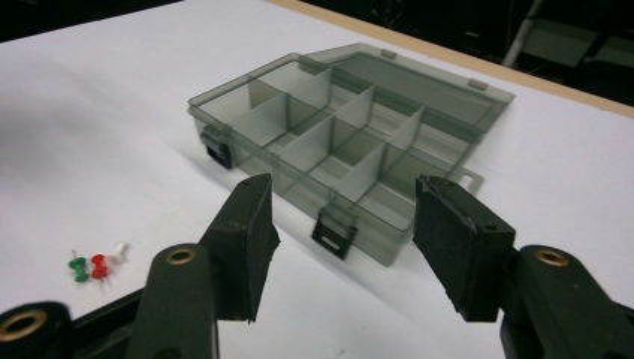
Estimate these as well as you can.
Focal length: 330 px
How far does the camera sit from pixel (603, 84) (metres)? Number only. 0.876
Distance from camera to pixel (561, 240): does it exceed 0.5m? No
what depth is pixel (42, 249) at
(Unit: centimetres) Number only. 20.5
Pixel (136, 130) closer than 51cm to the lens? Yes
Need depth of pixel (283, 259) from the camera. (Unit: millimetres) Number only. 210
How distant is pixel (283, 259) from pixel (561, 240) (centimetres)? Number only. 19.9
